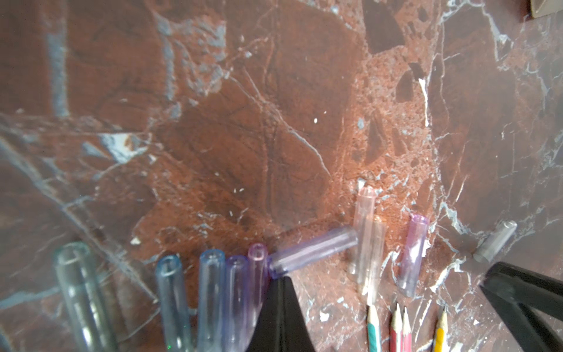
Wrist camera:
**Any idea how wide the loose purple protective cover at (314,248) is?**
1.0 cm

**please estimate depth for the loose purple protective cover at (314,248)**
10.0 cm

